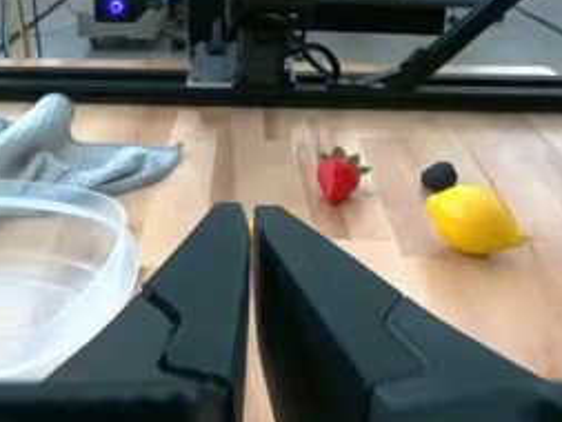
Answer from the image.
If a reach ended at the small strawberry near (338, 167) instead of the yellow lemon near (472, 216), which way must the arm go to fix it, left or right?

Right.

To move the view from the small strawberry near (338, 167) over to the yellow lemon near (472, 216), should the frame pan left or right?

Right.

